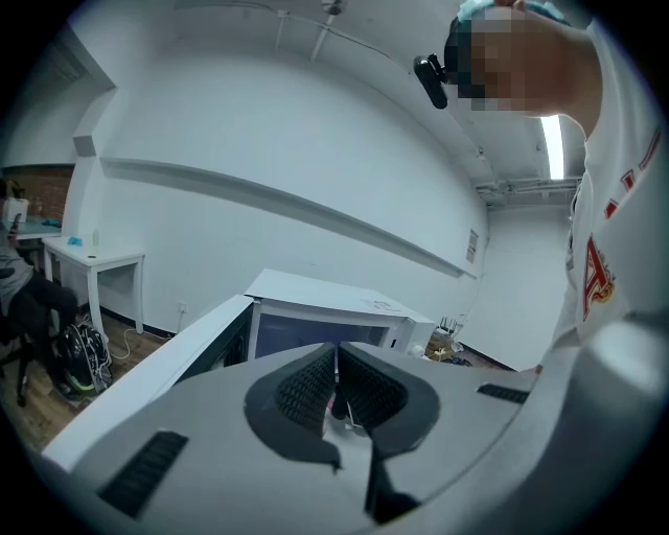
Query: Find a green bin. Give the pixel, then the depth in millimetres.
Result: not in view
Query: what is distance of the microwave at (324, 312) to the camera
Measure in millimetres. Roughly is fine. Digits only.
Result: 285
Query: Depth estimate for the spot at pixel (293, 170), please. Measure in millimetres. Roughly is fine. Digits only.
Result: 1080
